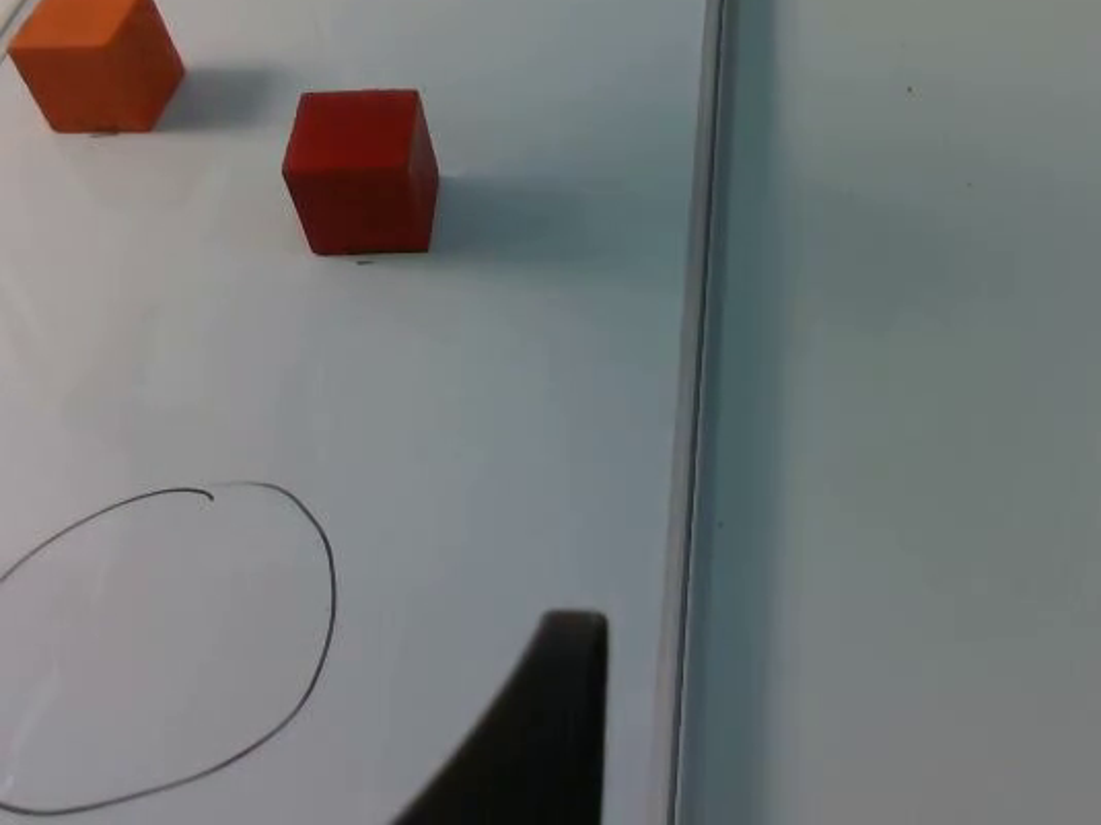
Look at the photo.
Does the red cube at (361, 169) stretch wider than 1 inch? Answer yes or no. Yes.
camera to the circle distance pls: From where the picture was taken, the circle is about 16.9 inches away.
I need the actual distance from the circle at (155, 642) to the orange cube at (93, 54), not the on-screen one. The Euclidean distance from the circle to the orange cube at (93, 54) measures 11.5 inches.
